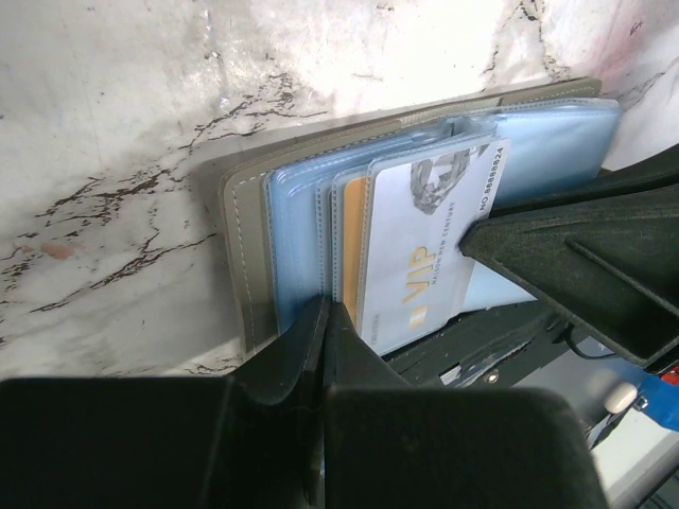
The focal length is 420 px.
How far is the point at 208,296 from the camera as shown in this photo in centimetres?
12.8

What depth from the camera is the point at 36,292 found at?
10.0 cm

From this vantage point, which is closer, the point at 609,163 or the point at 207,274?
the point at 207,274

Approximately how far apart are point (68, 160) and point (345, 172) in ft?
0.217

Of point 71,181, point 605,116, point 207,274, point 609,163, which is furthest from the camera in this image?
point 609,163

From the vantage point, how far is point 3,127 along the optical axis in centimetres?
8.0

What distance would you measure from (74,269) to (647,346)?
0.617 ft

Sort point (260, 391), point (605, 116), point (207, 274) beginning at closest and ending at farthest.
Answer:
point (260, 391)
point (207, 274)
point (605, 116)

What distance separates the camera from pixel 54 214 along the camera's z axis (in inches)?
3.66

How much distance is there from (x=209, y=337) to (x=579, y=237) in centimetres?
13.4

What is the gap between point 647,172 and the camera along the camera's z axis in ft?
0.488

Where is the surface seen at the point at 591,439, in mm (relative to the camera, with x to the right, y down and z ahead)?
(377, 273, 622)

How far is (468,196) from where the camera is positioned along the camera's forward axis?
14.3cm

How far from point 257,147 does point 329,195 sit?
0.023 m

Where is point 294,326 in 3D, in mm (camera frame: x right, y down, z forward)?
(-13, 18, 114)

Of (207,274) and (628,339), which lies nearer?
(207,274)

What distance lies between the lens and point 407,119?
0.127 meters

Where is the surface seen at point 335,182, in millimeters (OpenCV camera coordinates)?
(-2, -21, 115)

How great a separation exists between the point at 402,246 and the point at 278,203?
0.167 ft

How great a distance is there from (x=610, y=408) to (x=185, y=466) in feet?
2.308

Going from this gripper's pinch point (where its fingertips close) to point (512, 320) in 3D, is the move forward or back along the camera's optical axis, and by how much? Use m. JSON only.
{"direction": "forward", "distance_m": 0.117}

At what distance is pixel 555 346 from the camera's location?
0.334 metres

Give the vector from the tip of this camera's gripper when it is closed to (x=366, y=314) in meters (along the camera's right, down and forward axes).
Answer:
(0.015, 0.002, 0.007)

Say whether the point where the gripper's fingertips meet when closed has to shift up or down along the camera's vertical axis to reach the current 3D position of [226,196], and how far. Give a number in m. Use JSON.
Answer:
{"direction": "up", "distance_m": 0.034}

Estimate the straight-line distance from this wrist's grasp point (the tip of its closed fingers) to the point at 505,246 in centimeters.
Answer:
7.1

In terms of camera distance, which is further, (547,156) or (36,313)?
(547,156)

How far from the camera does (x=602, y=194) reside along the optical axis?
0.151 m
